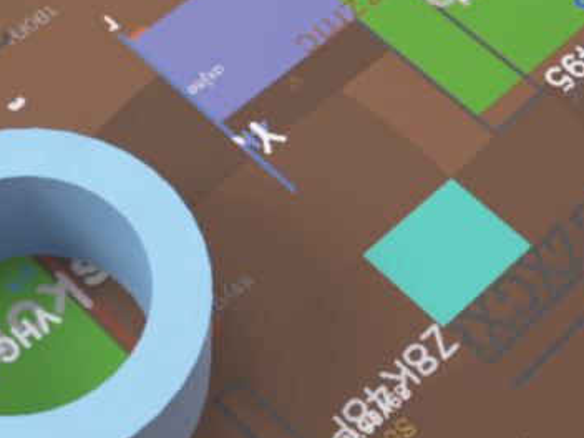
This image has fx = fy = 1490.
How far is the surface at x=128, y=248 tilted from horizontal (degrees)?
90
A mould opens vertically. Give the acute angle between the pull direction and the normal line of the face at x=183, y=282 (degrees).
0
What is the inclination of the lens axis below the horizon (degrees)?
60
